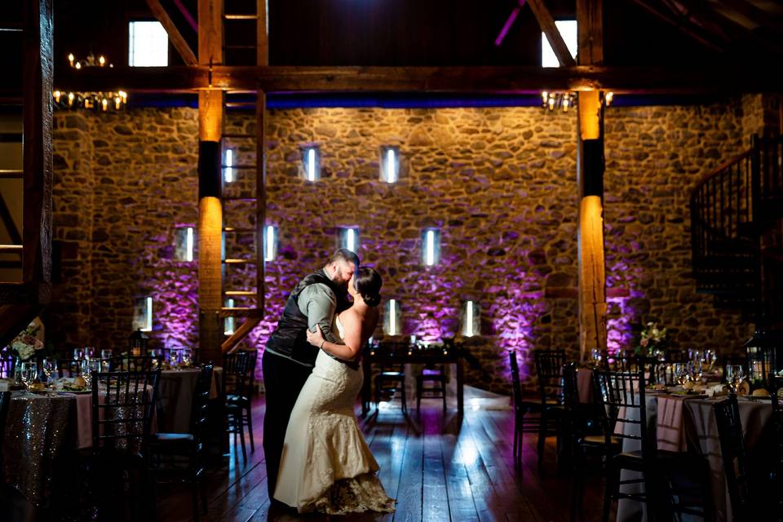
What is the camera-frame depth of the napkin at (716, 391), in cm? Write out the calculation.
Edge pixels: (705, 393), (730, 388)
True span across the view: about 15.4 cm
Span in pixels = sqrt((730 - 705)^2 + (393 - 388)^2) = 25 px
Focal length: about 800 px
Distance from the camera = focal length * true span / span in pixels = 800 * 15.4 / 25 = 492.8 cm
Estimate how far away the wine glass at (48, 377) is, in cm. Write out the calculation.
Edge pixels: (47, 357), (49, 392)
True span across the view: about 23.5 cm
Span in pixels = sqrt((49 - 47)^2 + (392 - 357)^2) = 35 px
Distance from the camera = focal length * true span / span in pixels = 800 * 23.5 / 35 = 537.1 cm
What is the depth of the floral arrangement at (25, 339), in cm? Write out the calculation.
Edge pixels: (11, 351), (42, 321)
True span across the view: about 34.5 cm
Span in pixels = sqrt((42 - 11)^2 + (351 - 321)^2) = 43 px
Distance from the camera = focal length * true span / span in pixels = 800 * 34.5 / 43 = 641.9 cm
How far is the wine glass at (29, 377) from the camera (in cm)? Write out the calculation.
Edge pixels: (30, 361), (29, 392)
True span across the view: about 20.7 cm
Span in pixels = sqrt((30 - 29)^2 + (392 - 361)^2) = 31 px
Distance from the camera = focal length * true span / span in pixels = 800 * 20.7 / 31 = 534.2 cm
